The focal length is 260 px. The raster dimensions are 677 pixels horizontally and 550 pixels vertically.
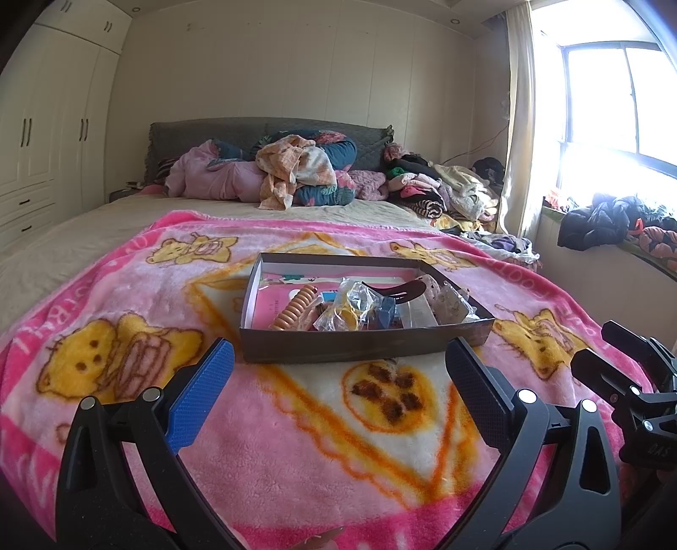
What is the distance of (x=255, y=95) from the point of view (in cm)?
188.1

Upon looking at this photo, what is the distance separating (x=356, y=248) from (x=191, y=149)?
1.75 m

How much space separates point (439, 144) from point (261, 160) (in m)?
1.93

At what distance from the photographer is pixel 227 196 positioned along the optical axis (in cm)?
123.6

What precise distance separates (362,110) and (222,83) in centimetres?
134.8

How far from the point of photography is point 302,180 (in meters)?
1.23

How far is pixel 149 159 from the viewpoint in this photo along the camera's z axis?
1687 mm

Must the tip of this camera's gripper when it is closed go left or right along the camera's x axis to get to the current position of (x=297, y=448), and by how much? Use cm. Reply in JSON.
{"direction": "left", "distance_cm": 2.9}

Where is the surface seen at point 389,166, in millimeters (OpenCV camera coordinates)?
(407, -820, 1934)

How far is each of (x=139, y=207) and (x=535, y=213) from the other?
8.269 feet

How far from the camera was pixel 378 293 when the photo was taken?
31.6 cm

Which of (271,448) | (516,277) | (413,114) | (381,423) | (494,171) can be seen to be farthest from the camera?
(413,114)

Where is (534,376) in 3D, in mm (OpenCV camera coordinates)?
(237, 129, 228)

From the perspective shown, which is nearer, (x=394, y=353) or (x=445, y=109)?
(x=394, y=353)

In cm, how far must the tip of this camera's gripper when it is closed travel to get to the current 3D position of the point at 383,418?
11.5

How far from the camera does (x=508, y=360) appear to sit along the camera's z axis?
255 mm

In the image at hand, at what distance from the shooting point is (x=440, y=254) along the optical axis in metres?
0.68

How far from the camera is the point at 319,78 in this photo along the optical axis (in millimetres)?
1918

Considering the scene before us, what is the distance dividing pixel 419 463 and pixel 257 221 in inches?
28.71

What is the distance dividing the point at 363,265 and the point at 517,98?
6.705 feet

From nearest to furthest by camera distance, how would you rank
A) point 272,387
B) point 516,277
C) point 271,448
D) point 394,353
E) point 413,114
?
point 271,448 < point 272,387 < point 394,353 < point 516,277 < point 413,114

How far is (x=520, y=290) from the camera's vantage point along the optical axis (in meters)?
0.47

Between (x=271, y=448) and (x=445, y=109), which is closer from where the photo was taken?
(x=271, y=448)

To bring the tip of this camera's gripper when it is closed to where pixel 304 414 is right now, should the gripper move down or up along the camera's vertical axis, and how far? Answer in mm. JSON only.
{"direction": "down", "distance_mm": 82}

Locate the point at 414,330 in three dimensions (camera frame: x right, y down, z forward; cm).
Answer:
(7.9, 6.2, 25.5)

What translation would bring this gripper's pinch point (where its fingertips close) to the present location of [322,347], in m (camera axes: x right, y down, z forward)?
(-0.015, 0.040, 0.110)

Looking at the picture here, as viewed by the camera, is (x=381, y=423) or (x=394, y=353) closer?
(x=381, y=423)
